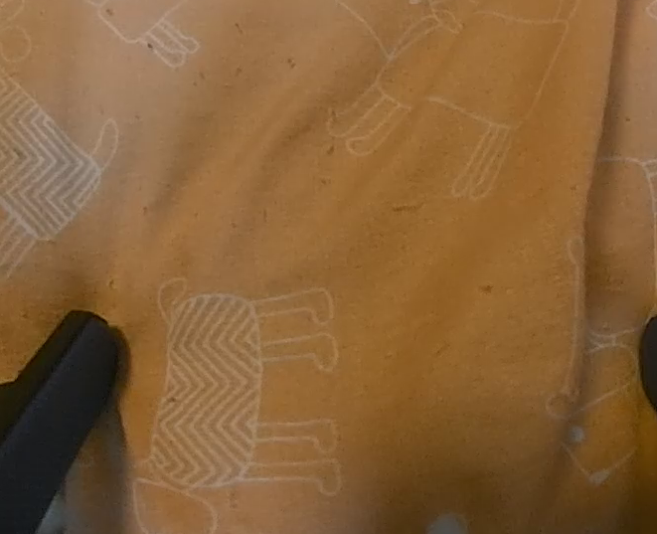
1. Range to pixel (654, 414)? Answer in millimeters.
Roughly 75mm
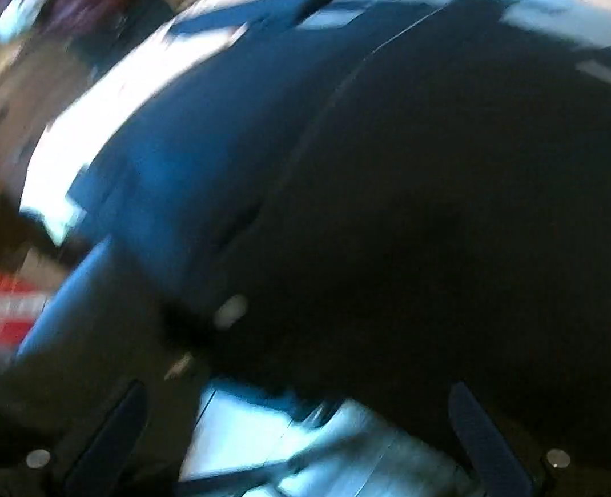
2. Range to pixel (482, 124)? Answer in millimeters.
Roughly 186mm
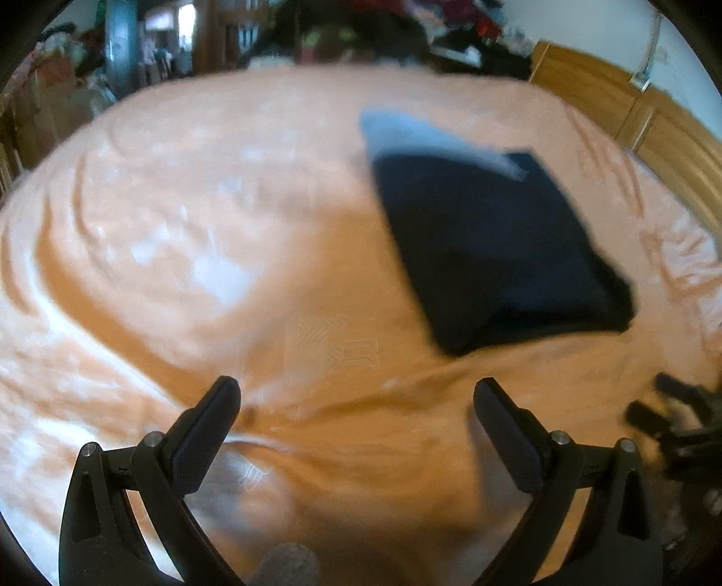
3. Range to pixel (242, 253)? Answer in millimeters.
Roughly 167mm
